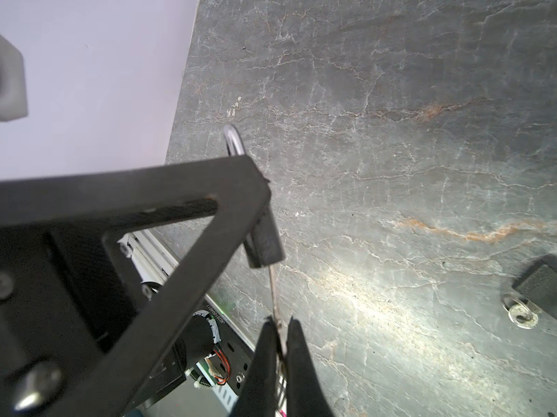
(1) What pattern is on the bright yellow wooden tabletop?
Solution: The surface isn't bright yellow wood; it is grey and stone-like, with pale and rusty veins.
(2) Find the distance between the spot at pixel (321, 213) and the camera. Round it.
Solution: Somewhere near 0.28 m.
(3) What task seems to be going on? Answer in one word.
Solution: Unclear
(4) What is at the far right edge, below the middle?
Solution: It is a dark blocky object with a small shiny metal piece beside it.
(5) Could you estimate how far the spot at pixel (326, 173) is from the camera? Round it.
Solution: Its depth is about 0.28 m.
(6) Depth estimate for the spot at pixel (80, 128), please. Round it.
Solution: Maybe 0.40 m.
